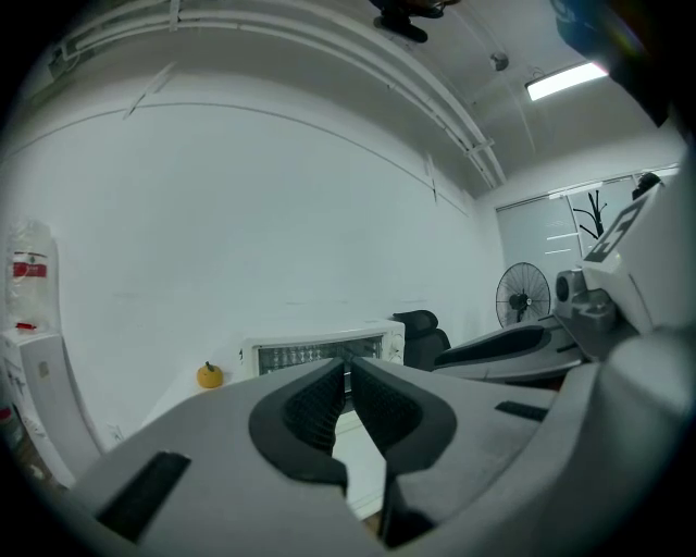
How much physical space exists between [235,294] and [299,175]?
2.144 ft

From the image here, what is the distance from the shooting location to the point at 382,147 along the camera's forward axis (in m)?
1.106

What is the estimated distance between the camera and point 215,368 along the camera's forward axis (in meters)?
0.457

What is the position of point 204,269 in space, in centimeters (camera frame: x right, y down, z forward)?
(-55.8, -3.7, 52.9)

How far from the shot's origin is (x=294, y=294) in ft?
2.298

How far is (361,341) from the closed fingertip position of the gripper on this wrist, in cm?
43.5

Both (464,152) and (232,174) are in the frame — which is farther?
(464,152)

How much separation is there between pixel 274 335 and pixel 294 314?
41.7cm

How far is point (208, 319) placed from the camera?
520mm

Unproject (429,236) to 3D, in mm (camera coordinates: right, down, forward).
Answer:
(686, -350, 1262)

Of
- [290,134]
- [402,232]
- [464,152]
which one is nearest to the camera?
[290,134]

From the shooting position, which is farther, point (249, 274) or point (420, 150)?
point (420, 150)

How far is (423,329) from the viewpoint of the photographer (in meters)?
0.944

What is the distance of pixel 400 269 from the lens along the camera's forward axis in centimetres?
104.6

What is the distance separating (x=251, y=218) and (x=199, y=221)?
0.735 ft

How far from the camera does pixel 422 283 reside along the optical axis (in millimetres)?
1155

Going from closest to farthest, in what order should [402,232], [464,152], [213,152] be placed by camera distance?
1. [213,152]
2. [402,232]
3. [464,152]

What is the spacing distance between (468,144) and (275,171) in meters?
2.006

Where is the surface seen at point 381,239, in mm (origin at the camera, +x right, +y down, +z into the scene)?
(212, -239, 983)

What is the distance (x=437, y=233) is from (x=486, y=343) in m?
1.502

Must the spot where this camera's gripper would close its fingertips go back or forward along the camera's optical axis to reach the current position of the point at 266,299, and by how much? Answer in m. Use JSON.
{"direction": "forward", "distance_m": 0.532}

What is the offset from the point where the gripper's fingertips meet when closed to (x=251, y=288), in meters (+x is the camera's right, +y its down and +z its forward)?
(-0.395, -0.011, 0.506)

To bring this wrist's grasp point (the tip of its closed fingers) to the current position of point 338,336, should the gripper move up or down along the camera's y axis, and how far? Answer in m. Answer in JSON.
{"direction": "down", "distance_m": 0.076}

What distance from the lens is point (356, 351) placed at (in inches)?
21.23

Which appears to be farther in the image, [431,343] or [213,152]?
[431,343]

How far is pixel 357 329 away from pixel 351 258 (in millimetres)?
534

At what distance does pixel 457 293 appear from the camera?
1.446 metres
